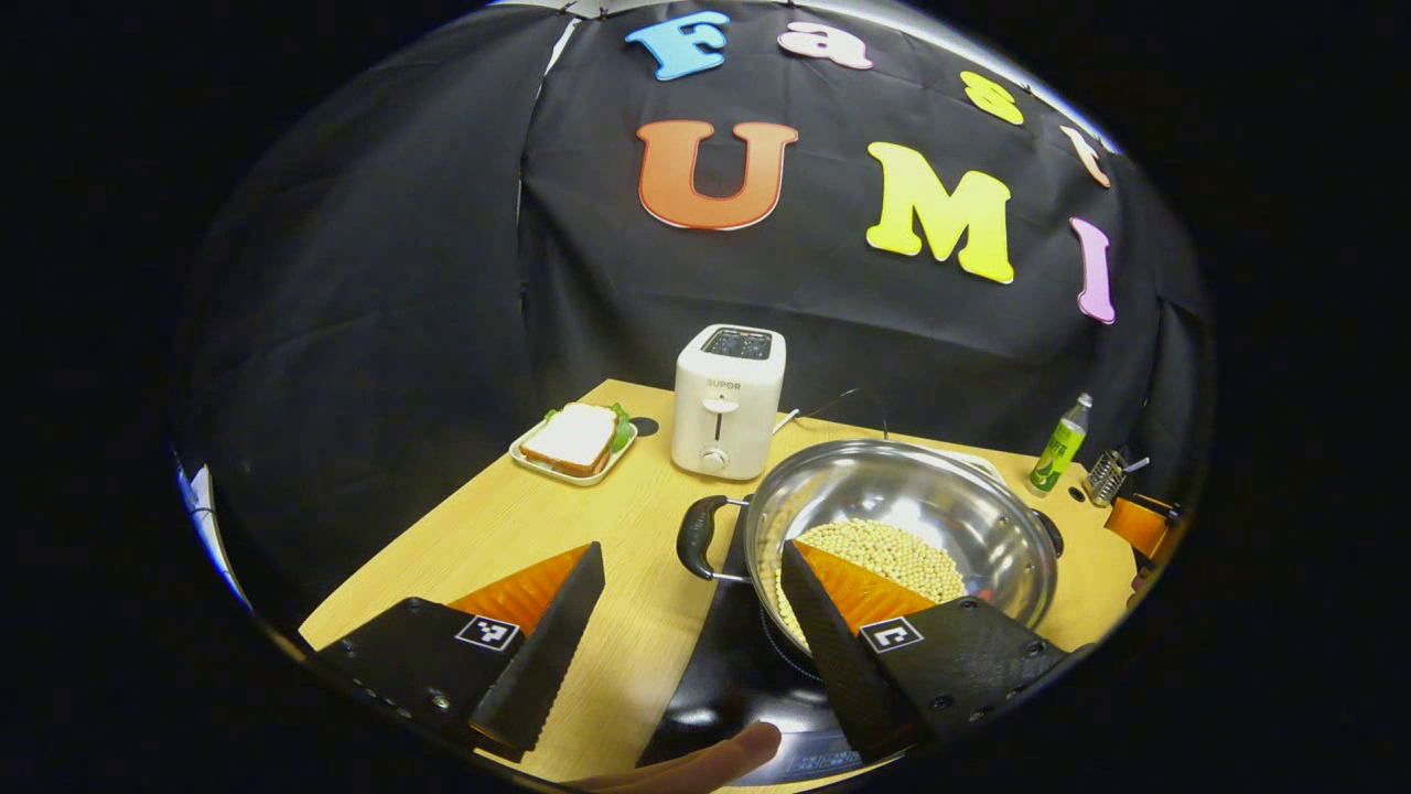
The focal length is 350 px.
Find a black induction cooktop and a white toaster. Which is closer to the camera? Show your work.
Black induction cooktop: pixel (732, 665), depth ≈ 16.9 cm
White toaster: pixel (732, 356), depth ≈ 39.0 cm
Comparison: 16.9 < 39.0
Answer: black induction cooktop
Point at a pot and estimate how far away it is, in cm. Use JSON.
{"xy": [894, 483], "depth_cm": 29.2}
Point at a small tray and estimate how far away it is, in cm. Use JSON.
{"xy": [531, 464], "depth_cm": 37.5}
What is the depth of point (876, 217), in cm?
52.3
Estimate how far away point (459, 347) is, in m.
0.563
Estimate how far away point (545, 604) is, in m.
0.086
